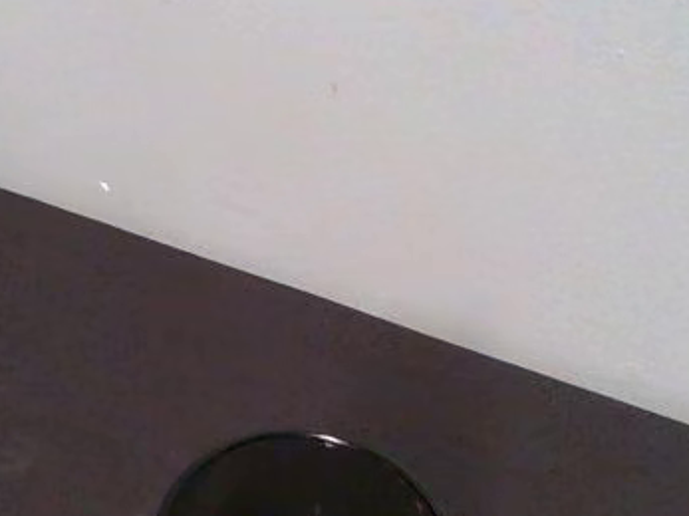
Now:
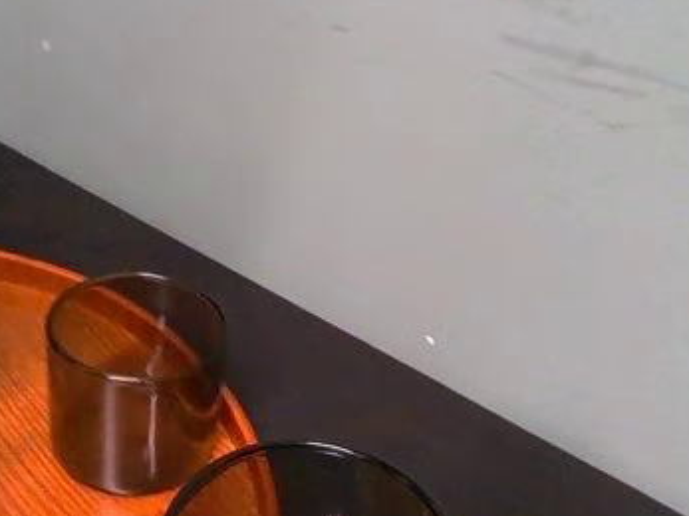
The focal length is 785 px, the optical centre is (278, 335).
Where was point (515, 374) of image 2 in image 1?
[190, 201]
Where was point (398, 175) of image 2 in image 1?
[21, 4]
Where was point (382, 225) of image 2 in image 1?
[23, 66]
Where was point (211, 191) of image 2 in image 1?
out of view
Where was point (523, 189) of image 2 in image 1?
out of view
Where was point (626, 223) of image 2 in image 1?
[242, 8]
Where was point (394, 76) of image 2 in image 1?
out of view
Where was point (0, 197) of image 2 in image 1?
out of view
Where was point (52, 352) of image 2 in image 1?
out of view
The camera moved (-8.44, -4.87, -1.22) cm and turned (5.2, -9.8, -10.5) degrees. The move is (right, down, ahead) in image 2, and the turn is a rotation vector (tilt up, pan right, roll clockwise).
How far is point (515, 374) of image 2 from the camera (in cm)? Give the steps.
In image 1: (190, 201)
Lens distortion: small
Without the rotation = (190, 201) rotated by (-5.2, 9.8, 10.5) degrees = (343, 272)
Parallax in x = 343 - 515 = -172 px
Pixels from centre = 343 - 278 = 65 px
Depth = (focal length × move right - pixels from centre × move ahead) / parallax = (785 × (-8.44) - 65 × (-1.22)) / (-172) = (-6625.4 - (-79.3)) / (-172) = -6546.1 / (-172) = 38.1 cm
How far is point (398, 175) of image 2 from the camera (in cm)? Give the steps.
In image 1: (21, 4)
Lens distortion: small
Without the rotation = (21, 4) rotated by (-5.2, 9.8, 10.5) degrees = (222, 68)
Parallax in x = 222 - 398 = -176 px
Pixels from centre = 222 - 278 = -56 px
Depth = (focal length × move right - pixels from centre × move ahead) / parallax = (785 × (-8.44) - (-56) × (-1.22)) / (-176) = (-6625.4 - 68.32) / (-176) = -6693.72 / (-176) = 38.0 cm
